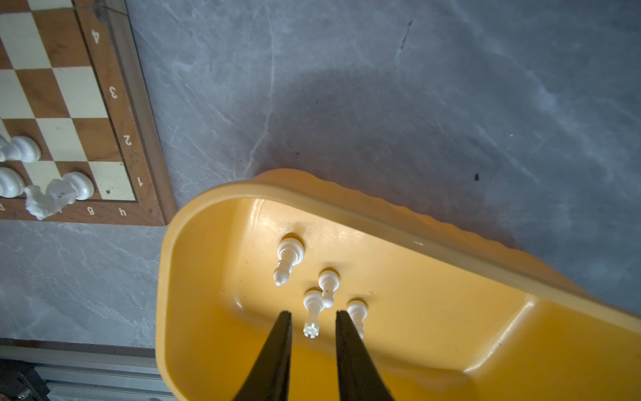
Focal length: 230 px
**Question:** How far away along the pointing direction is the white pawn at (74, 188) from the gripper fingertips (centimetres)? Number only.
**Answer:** 7.1

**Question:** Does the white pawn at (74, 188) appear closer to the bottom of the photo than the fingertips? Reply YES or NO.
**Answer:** NO.

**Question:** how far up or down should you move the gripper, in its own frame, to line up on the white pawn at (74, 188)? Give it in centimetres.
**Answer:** up by 2.5

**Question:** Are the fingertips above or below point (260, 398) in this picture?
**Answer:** Above.

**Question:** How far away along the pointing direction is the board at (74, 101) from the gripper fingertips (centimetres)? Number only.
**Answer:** 8.2

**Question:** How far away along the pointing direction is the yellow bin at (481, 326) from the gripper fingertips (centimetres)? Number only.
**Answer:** 4.8

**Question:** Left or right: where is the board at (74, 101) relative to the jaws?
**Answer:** left

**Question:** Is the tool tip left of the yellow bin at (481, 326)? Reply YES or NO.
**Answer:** YES.

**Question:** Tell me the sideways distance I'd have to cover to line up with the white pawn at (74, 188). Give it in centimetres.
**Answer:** left by 15.2

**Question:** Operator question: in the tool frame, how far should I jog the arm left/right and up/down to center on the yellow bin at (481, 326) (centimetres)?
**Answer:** right by 13.1, down by 7.4

